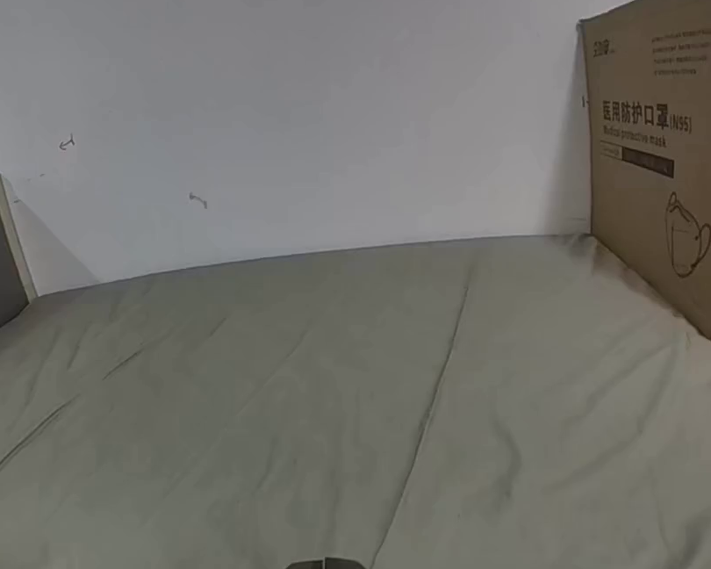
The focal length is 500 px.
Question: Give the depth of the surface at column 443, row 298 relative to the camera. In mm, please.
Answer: 804mm

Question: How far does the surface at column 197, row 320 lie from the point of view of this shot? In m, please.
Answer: 0.851m

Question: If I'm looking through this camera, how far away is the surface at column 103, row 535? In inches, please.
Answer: 14.7in

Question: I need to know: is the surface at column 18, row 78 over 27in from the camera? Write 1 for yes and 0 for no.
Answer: 1

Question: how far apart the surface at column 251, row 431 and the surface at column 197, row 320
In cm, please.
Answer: 38.8cm

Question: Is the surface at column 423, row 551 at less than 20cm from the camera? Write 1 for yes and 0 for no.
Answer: 0

